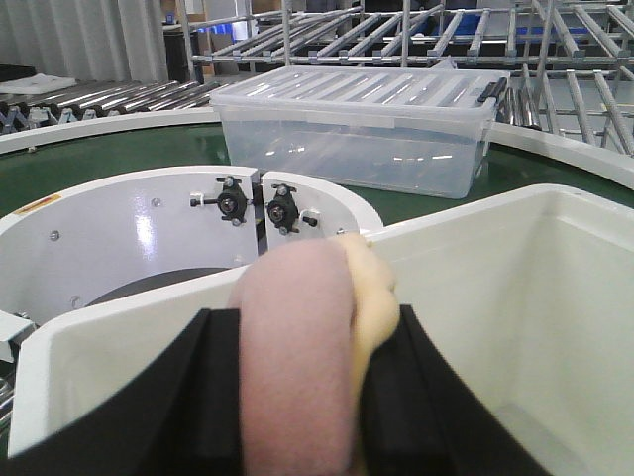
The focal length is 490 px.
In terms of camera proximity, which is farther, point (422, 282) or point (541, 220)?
point (541, 220)

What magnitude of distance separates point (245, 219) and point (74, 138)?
698 mm

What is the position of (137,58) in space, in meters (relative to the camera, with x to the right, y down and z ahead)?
(-0.853, -0.817, 2.536)

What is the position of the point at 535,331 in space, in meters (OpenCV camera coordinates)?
(0.200, 0.099, 0.423)

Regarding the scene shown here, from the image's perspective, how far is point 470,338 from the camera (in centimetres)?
40.8

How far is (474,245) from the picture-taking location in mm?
371

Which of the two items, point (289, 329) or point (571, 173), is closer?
point (289, 329)

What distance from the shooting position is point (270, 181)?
0.968 meters

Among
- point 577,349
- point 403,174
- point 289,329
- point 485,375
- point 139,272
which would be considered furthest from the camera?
point 139,272

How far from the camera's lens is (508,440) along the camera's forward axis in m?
0.074

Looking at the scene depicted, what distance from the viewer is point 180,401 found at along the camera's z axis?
84 mm

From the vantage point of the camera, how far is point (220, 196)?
1003 millimetres

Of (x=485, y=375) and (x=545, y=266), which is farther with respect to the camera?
(x=485, y=375)

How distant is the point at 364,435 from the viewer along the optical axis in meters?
0.092

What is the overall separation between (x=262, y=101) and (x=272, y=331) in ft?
3.060

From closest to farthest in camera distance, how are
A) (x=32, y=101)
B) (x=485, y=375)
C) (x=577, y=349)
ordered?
(x=577, y=349) < (x=485, y=375) < (x=32, y=101)

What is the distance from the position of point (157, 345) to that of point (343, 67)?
3.628ft

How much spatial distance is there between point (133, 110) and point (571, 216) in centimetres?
183.0

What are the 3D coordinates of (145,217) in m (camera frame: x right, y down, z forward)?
(-0.329, 0.003, 1.024)

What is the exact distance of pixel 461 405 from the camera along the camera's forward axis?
8.3cm

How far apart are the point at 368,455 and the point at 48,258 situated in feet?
3.078

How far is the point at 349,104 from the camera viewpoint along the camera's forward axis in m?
0.913

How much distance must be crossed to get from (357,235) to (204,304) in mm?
174
